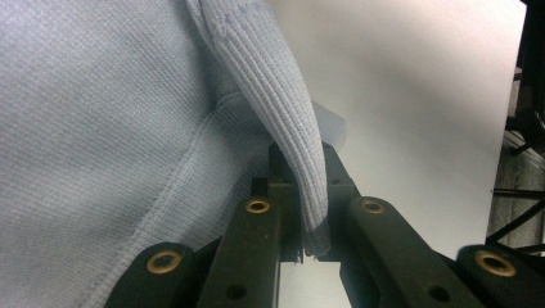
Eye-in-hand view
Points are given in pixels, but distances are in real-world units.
Between the spot at pixel (397,78) and the spot at pixel (126,152), what's the distance? Reply in plain English. Answer: Straight-line distance, the spot at pixel (397,78) to the spot at pixel (126,152): 16.4 cm.
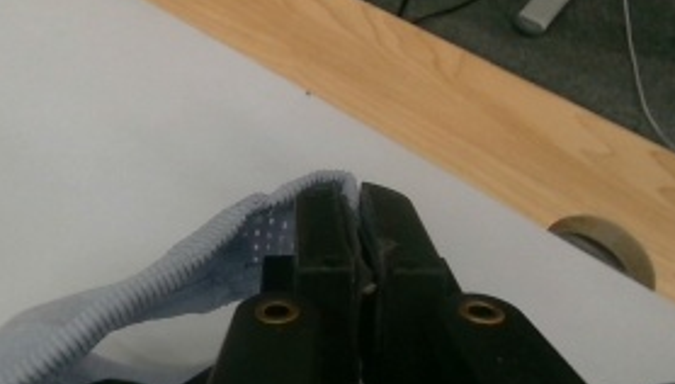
Between the spot at pixel (142,181) and the spot at pixel (528,69), what's the distance? Reply in plain English. Answer: Straight-line distance, the spot at pixel (142,181) to the spot at pixel (528,69): 113.3 cm.
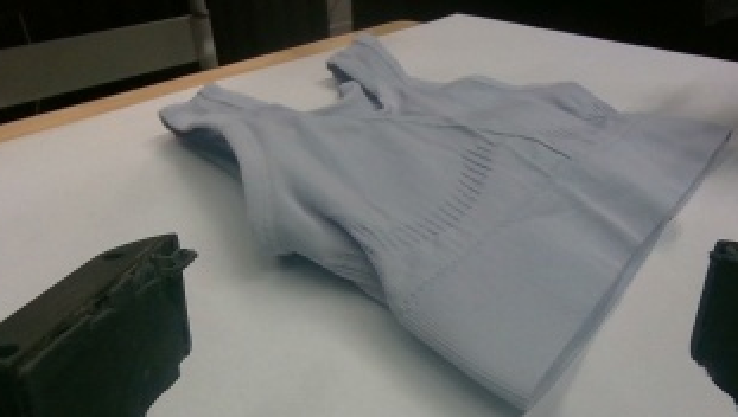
Between the spot at pixel (513,79) and the spot at pixel (625,415), what's the distance? Reply in plain English. Answer: Straight-line distance, the spot at pixel (513,79) to the spot at pixel (625,415): 38.0 cm.
